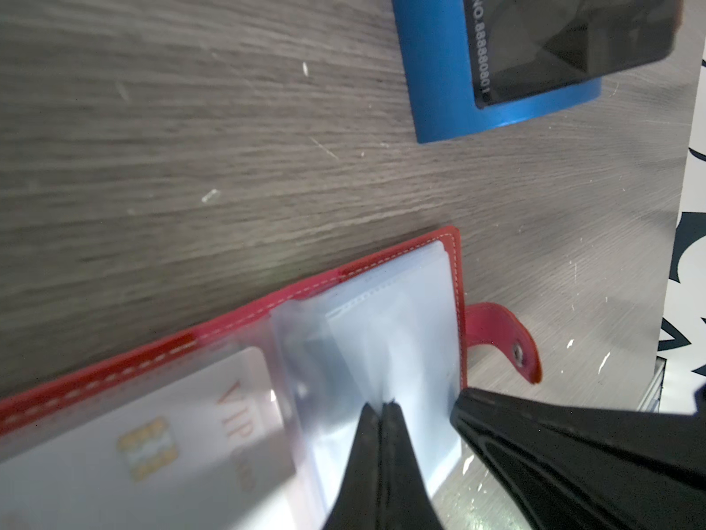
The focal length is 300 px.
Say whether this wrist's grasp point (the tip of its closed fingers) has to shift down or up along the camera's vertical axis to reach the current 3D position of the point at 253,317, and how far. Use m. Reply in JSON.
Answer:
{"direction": "up", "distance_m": 0.034}

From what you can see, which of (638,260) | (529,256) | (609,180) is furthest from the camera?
(638,260)

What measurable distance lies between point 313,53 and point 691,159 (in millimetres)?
671

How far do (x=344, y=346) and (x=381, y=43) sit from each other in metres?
0.09

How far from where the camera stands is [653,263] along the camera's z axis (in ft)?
1.22

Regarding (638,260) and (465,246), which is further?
(638,260)

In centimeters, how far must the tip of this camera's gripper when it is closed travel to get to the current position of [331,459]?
1.7

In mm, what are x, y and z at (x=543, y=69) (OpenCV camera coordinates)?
(58, -55, 84)

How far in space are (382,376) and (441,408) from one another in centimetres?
4.1

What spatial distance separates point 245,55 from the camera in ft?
0.24

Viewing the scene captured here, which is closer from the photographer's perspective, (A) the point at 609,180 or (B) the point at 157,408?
(B) the point at 157,408

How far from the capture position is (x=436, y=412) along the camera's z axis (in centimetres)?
12.2

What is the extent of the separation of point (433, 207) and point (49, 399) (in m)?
0.12

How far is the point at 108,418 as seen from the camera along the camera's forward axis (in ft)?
0.23

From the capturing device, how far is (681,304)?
48.2cm

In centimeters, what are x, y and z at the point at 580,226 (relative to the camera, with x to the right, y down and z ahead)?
(17.0, -2.7, 20.7)

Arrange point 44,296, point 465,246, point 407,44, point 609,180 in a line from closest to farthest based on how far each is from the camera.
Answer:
point 44,296, point 407,44, point 465,246, point 609,180

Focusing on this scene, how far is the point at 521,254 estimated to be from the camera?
165 millimetres

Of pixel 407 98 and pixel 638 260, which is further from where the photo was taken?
pixel 638 260

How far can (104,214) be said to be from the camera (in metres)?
0.07

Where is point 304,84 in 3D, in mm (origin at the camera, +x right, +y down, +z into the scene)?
(-13, -47, 83)

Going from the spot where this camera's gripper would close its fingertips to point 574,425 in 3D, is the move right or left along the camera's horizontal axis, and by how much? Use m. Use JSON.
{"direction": "right", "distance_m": 0.055}

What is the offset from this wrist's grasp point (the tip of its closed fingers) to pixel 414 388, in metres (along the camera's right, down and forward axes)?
(0.017, -0.005, 0.017)

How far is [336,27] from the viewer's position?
0.278 ft

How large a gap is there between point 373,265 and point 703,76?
665mm

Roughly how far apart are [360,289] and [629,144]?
0.31m

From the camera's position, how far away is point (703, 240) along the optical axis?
1.452 ft
